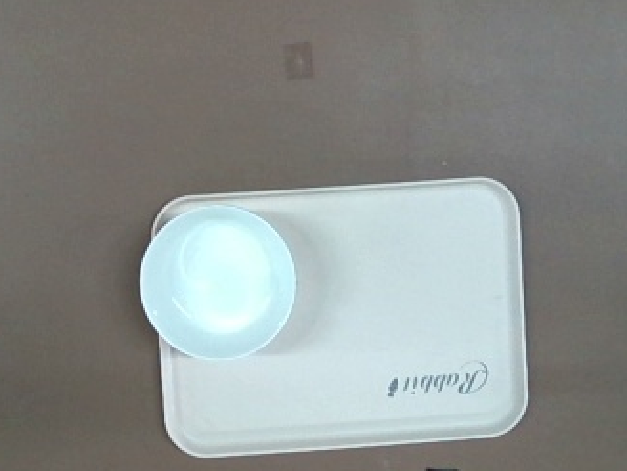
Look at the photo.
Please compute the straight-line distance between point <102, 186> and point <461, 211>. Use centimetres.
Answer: 30.0 centimetres
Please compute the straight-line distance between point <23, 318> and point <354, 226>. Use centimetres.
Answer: 28.7 centimetres
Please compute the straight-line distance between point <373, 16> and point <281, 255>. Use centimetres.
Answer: 21.3 centimetres
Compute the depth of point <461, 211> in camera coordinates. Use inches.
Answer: 24.9 inches
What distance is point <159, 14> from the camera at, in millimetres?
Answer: 594 millimetres
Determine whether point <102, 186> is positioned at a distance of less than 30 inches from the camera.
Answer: yep
